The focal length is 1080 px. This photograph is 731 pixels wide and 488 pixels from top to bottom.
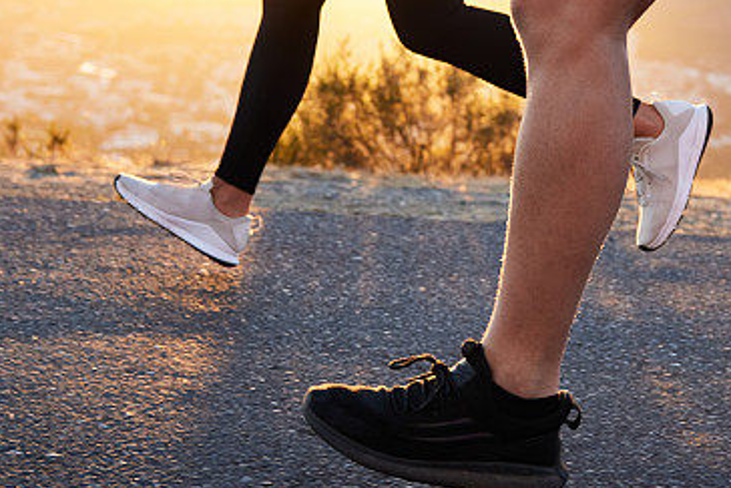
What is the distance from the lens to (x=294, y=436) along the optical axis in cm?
185

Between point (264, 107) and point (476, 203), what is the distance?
1.92 metres

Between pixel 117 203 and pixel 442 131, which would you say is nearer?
pixel 117 203

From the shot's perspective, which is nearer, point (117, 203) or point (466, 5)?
point (466, 5)

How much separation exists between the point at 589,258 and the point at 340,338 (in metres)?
1.01

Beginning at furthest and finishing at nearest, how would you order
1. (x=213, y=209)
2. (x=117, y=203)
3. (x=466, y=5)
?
(x=117, y=203)
(x=213, y=209)
(x=466, y=5)

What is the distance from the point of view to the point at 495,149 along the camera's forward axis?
23.7 ft

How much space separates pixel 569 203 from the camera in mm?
1461

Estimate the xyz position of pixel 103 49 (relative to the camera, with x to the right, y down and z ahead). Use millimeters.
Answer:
(-6956, -5253, 29481)

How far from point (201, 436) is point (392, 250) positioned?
5.21 feet

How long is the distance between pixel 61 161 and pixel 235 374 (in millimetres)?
3301

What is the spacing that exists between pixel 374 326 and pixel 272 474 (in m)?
0.87

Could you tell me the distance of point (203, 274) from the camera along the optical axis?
2.94 m

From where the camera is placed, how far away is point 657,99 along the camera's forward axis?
2452 millimetres

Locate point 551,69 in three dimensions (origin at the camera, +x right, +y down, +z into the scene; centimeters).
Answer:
(25, -24, 145)

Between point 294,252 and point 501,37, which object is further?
point 294,252

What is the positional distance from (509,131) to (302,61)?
15.7 ft

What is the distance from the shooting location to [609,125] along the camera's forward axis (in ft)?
4.75

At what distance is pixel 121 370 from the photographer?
214cm

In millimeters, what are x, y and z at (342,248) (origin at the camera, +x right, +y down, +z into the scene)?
(-66, 8, 3335)

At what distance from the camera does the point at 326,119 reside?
725 centimetres

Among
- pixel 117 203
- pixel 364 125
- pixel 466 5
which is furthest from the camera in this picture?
pixel 364 125

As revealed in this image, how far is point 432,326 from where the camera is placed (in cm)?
256
